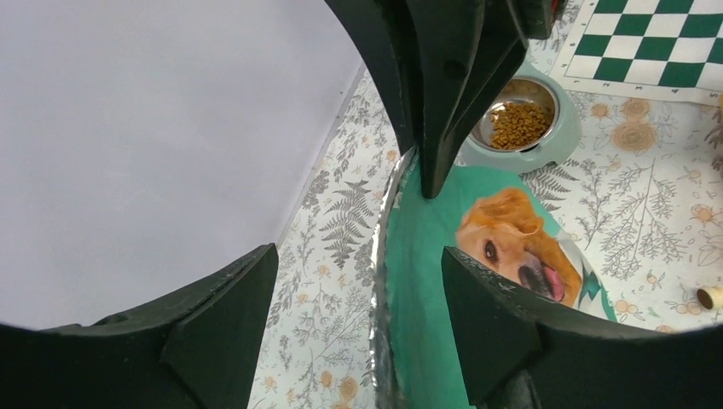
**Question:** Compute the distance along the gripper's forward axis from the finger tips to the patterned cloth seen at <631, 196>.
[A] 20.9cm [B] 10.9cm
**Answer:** [A] 20.9cm

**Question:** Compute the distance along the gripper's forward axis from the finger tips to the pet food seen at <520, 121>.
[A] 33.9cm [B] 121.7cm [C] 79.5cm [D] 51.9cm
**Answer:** [A] 33.9cm

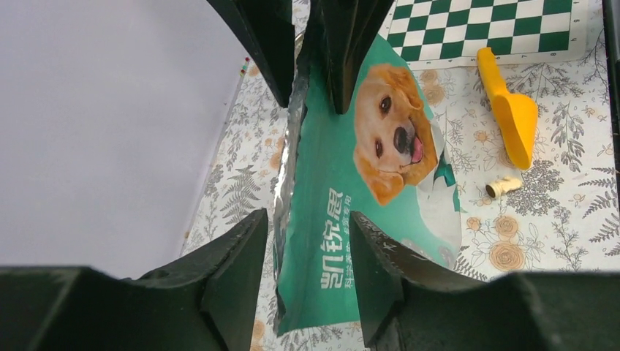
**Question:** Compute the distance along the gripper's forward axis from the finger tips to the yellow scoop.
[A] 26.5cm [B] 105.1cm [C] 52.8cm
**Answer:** [A] 26.5cm

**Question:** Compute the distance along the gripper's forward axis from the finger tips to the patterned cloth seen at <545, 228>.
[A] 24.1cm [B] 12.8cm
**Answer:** [B] 12.8cm

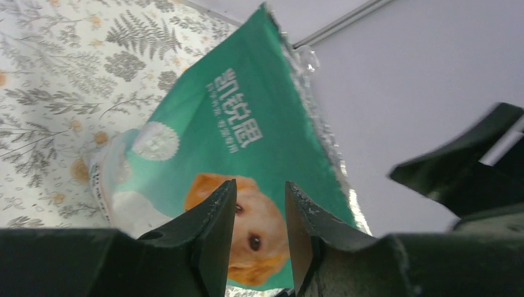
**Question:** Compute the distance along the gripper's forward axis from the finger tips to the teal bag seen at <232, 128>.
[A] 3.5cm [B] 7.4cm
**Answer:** [B] 7.4cm

